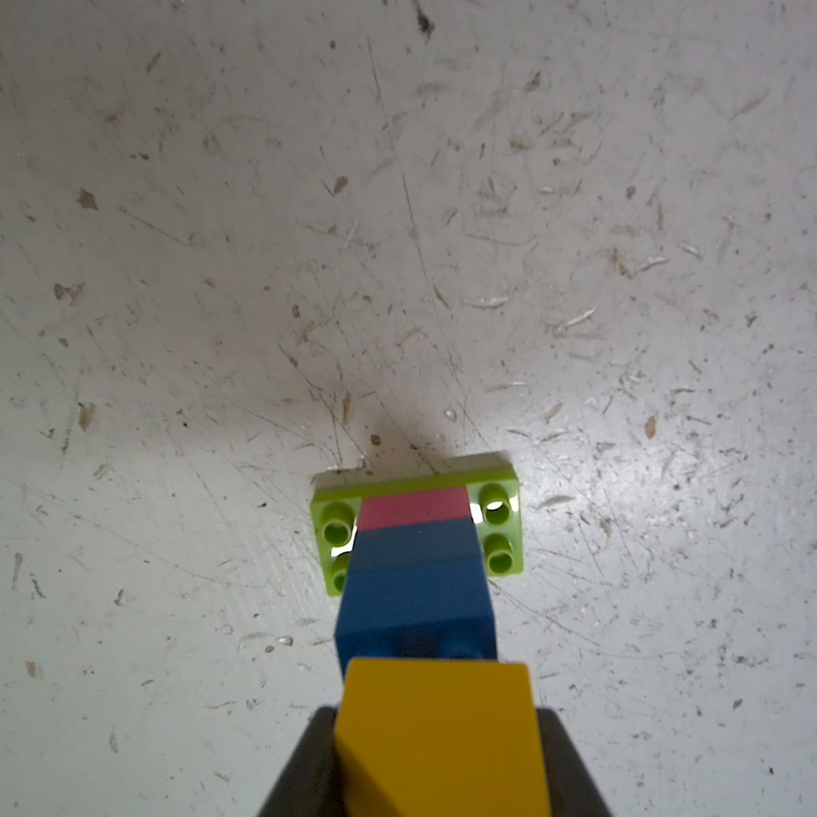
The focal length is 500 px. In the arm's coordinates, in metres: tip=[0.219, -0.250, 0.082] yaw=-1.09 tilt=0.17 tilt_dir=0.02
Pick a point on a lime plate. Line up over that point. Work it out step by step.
Lime plate: pixel (498, 500)
Spot straight below the gripper: (419, 542)
Gap right in the image: about 0.024 m
Gap up in the image: about 0.017 m
Image right, in the arm's axes = (cos(yaw), sin(yaw)) = (cos(-1.09), sin(-1.09)) = (0.462, -0.887)
Image up, in the arm's axes = (-sin(yaw), cos(yaw)) = (0.887, 0.462)
Move = gap right * image right + gap up * image up = 0.024 * (0.462, -0.887) + 0.017 * (0.887, 0.462) = (0.026, -0.013) m
Goal = tip + move = (0.219, -0.250) + (0.026, -0.013) = (0.245, -0.263) m
Distance to move = sqrt(0.026^2 + (-0.013)^2) = 0.029 m
Lined up before moving (within 0.02 m)? 0.029 >= 0.02, so no
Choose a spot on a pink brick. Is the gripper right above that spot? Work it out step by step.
Pink brick: pixel (413, 508)
Spot straight below the gripper: (419, 542)
Gap right in the image: about -0.002 m
Gap up in the image: about 0.019 m
Image right, in the arm's axes = (cos(yaw), sin(yaw)) = (cos(-1.09), sin(-1.09)) = (0.462, -0.887)
Image up, in the arm's axes = (-sin(yaw), cos(yaw)) = (0.887, 0.462)
Move = gap right * image right + gap up * image up = -0.002 * (0.462, -0.887) + 0.019 * (0.887, 0.462) = (0.016, 0.011) m
Goal = tip + move = (0.219, -0.250) + (0.016, 0.011) = (0.235, -0.239) m
Distance to move = sqrt(0.016^2 + 0.011^2) = 0.019 m
Lined up (within 0.02 m)? 0.019 < 0.02, so yes
